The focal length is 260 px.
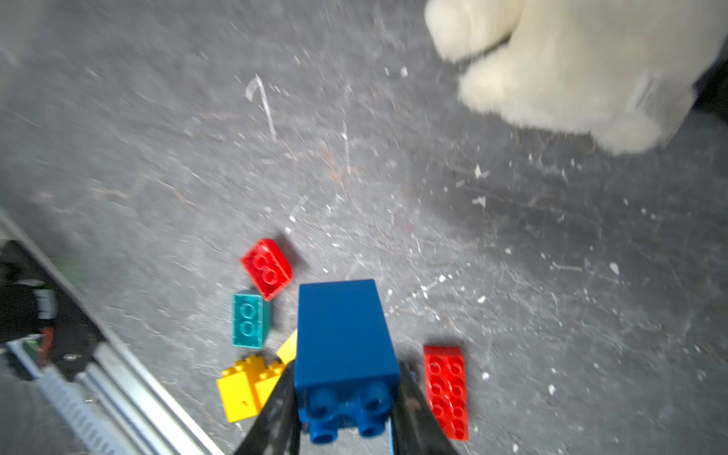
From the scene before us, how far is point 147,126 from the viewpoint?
11.70 inches

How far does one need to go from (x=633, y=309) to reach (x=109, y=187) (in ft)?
1.764

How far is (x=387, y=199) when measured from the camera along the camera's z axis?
9.39 inches

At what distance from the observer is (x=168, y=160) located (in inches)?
11.44

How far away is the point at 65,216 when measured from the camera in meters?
0.324

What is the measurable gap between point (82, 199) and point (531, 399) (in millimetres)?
525

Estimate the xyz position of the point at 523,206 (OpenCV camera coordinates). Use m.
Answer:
(0.147, -0.017, 0.216)

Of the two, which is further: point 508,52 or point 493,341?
point 493,341

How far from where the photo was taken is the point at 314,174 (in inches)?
9.98

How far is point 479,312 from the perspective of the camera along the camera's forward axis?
8.75 inches

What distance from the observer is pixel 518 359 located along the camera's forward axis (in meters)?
0.216

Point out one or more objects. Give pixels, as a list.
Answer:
- blue brick [342, 334]

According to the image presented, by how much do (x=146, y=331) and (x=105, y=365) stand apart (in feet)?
0.252

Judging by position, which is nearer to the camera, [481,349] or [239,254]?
[481,349]

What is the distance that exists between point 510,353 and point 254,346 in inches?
9.00

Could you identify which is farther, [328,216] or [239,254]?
[239,254]

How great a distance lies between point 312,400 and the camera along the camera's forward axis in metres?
0.072

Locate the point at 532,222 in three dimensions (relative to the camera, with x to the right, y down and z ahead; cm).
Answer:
(15.3, -0.4, 21.4)
